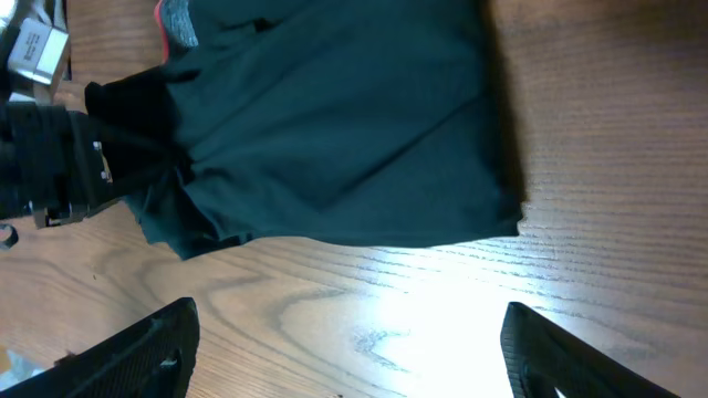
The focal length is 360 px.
The approach depth from the fingertips to the black fabric at [330, 116] is about eighteen centimetres.
You point straight at the black fabric at [330, 116] after moving two centimetres left and two centimetres up.
